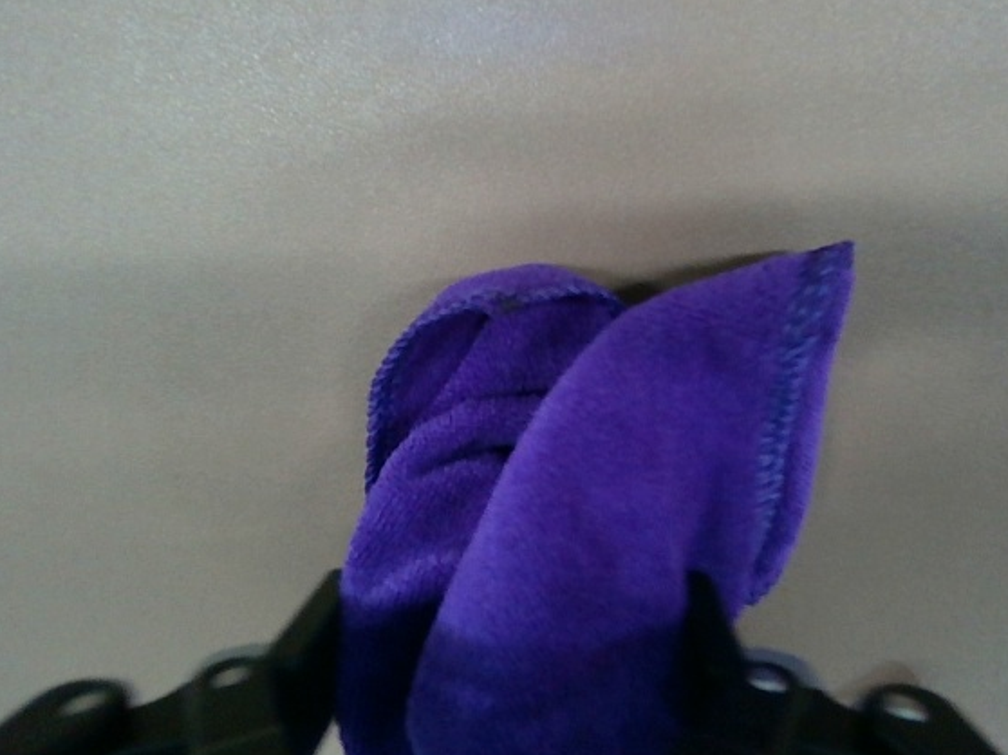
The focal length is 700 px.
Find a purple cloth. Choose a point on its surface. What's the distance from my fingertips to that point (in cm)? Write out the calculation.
Where the fingertips would meet: at (525, 600), depth ≈ 16.4 cm
Purple cloth: at (513, 578), depth ≈ 11.2 cm
Forward = object depth - fingertip depth = 11.2 - 16.4 = -5.2 cm
Right of the fingertips ≈ 0.2 cm
Down from the fingertips ≈ -2.2 cm
Distance = sqrt(forward^2 + right^2 + down^2) = sqrt((-5.2)^2 + 0.2^2 + (-2.2)^2) = 5.6 cm
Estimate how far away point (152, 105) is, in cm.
15.2
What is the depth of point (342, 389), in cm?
16.7
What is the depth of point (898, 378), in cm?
16.0
